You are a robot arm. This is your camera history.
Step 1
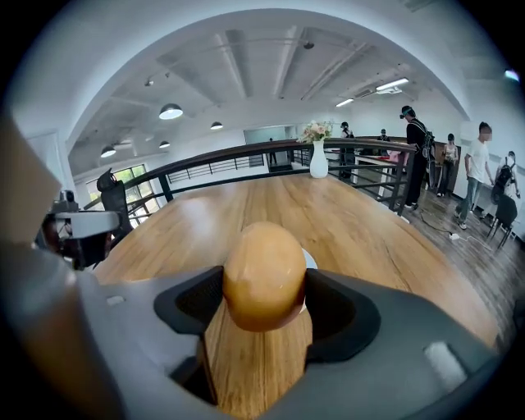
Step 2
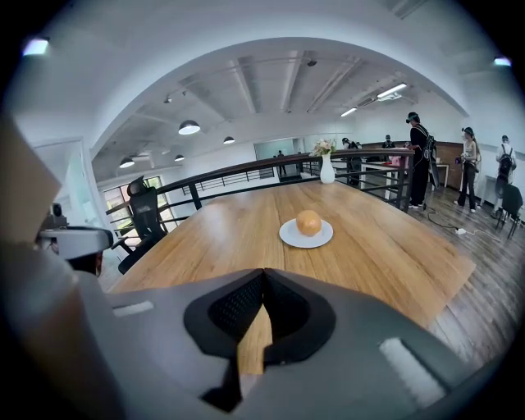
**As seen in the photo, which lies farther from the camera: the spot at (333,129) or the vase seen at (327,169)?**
the spot at (333,129)

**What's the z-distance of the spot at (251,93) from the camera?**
3.837 metres

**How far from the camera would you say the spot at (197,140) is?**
5.716 metres

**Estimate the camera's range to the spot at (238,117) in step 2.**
5.567 metres

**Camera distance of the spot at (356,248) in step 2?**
0.251 metres

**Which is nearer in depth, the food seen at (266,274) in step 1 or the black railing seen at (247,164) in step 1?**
the food

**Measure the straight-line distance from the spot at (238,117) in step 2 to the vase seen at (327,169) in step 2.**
6.729 metres

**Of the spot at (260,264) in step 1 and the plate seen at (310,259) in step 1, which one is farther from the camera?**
the plate seen at (310,259) in step 1

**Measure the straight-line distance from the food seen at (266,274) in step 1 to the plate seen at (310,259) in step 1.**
0.163 metres

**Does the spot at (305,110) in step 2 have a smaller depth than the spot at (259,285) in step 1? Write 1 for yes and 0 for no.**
0

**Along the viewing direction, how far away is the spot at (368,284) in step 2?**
0.165 metres

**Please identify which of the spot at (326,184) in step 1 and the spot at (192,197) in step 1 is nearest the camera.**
the spot at (326,184) in step 1

